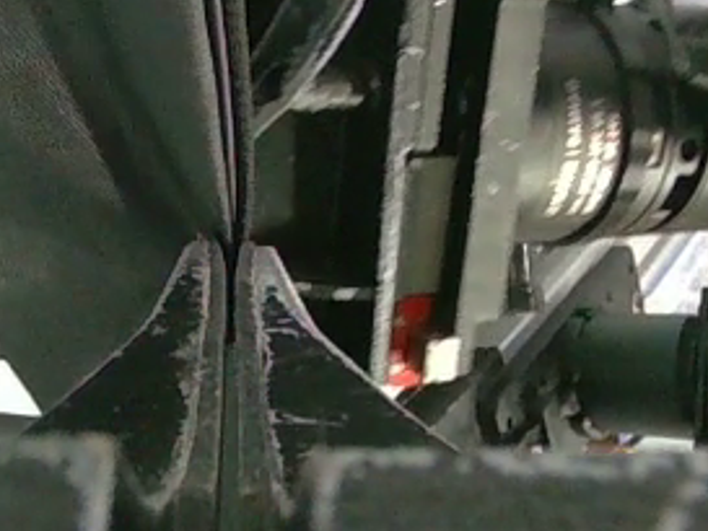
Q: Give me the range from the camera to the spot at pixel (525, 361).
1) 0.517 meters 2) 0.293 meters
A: 1
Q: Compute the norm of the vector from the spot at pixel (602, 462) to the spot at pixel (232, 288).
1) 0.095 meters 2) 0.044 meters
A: 1
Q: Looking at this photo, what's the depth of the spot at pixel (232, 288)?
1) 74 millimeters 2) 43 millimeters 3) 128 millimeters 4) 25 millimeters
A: 3
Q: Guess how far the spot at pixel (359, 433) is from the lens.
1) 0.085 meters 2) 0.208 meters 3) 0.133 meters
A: 1
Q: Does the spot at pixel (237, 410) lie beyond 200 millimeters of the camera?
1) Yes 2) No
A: 2
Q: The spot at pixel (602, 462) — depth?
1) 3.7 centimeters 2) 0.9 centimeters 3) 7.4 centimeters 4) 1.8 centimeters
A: 1
